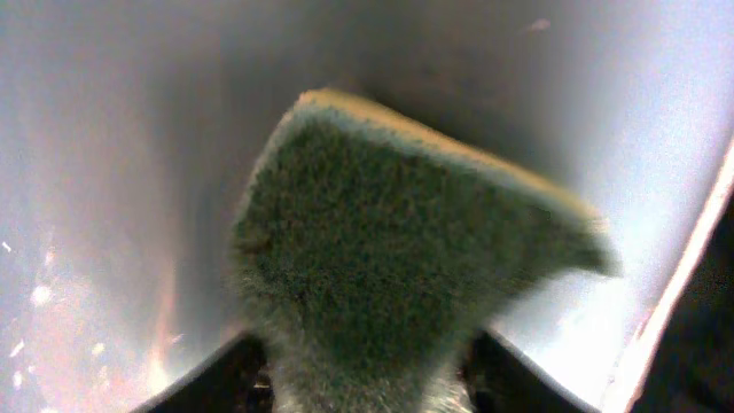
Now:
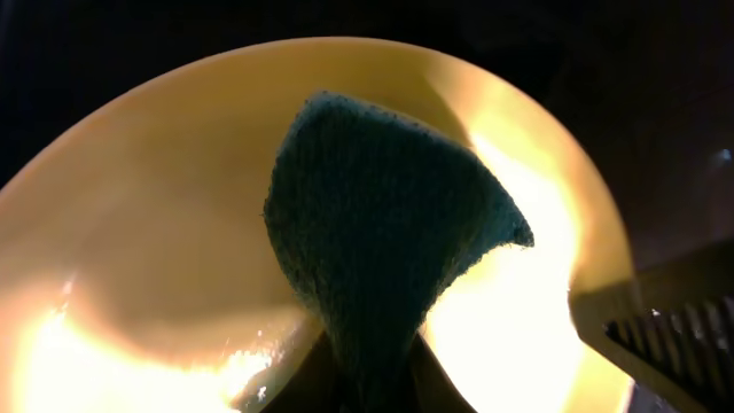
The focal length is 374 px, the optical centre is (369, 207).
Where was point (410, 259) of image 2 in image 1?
moved
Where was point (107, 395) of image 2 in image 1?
out of view
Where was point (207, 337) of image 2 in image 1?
out of view
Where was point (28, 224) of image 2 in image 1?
out of view
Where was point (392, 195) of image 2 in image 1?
moved
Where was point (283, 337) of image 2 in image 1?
out of view
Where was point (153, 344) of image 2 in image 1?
out of view
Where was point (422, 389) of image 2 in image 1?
on the gripper
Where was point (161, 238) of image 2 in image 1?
out of view
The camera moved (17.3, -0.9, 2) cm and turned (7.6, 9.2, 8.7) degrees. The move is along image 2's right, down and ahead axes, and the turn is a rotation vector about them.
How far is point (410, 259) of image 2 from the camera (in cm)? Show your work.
In image 1: it moved, so can't triangulate
Estimated depth ≈ 7.8 cm
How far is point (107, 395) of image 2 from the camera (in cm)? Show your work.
In image 1: out of view, so can't triangulate
Estimated depth ≈ 10.0 cm
